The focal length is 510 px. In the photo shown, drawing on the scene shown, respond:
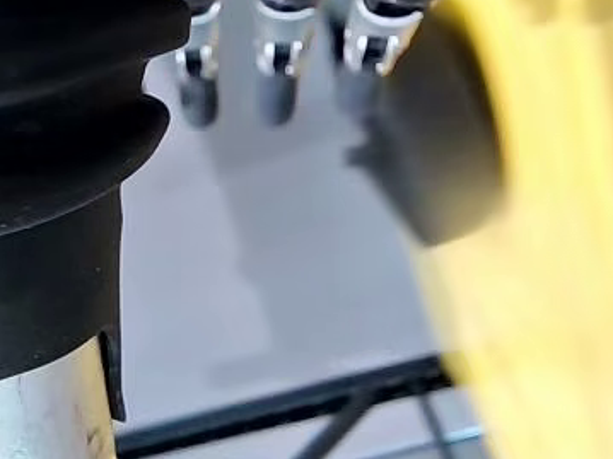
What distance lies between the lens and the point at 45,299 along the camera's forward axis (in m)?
0.07

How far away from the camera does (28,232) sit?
0.07 meters

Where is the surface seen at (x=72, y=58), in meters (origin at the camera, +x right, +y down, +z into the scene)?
(-0.028, -0.020, 0.057)

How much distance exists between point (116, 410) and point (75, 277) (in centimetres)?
3.5

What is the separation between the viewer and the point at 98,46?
5.9 cm

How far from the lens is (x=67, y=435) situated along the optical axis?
88 mm

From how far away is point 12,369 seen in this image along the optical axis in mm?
79

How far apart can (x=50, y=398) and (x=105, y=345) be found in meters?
0.01

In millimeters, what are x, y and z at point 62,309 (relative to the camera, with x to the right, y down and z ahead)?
(-38, 13, 78)

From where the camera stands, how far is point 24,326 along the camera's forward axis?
7.6 cm

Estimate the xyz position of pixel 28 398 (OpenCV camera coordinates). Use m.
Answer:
(-0.046, 0.028, 0.083)

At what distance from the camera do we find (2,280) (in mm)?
70

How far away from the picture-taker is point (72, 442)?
8.9cm

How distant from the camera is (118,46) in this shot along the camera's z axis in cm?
6.2
